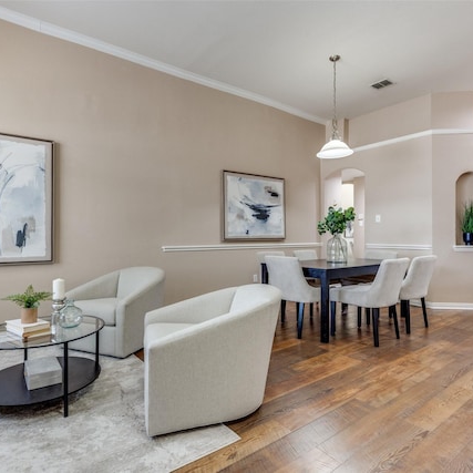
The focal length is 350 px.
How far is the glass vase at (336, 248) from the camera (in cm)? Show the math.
Opposite edges: (336, 233), (336, 263)
Actual size ≈ 34.2 cm
Size in the image = 263 − 233 = 30 px
Distance = focal length × actual size / size in the image = 350 × 34.2 / 30 = 399.0 cm
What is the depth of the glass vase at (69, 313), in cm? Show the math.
Opposite edges: (66, 298), (66, 328)
Actual size ≈ 19.2 cm
Size in the image = 328 − 298 = 30 px
Distance = focal length × actual size / size in the image = 350 × 19.2 / 30 = 224.0 cm
